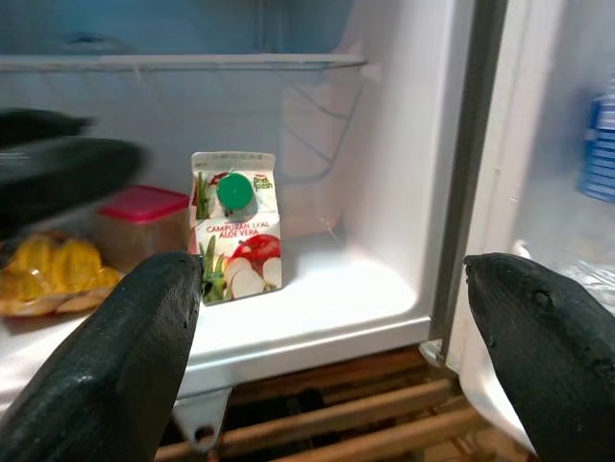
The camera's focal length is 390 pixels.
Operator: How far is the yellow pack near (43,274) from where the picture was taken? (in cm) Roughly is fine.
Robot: 29 centimetres
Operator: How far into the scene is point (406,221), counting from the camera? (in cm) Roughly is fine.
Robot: 31 centimetres
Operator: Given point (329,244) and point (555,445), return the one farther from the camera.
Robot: point (329,244)
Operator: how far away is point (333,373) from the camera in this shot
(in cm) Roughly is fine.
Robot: 30 centimetres
